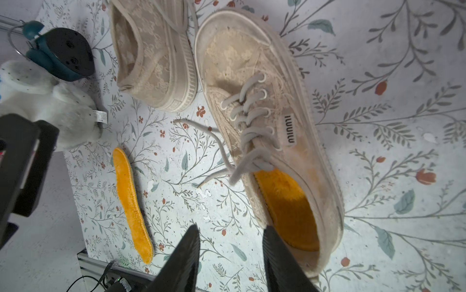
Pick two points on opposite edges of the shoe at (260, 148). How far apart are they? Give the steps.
Real size ≈ 22.2 cm
Edges: (203, 22), (317, 275)
Size in pixels = √((317 - 203)² + (275 - 22)²) = 277 px
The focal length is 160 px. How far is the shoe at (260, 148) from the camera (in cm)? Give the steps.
Distance from the camera = focal length × real size / size in pixels = 160 × 22.2 / 277 = 12.8 cm
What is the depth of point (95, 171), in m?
0.429
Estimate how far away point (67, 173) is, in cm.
57.0
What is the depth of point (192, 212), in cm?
27.8
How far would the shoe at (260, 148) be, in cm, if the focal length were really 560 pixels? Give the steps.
Distance from the camera = focal length × real size / size in pixels = 560 × 22.2 / 277 = 44.9 cm
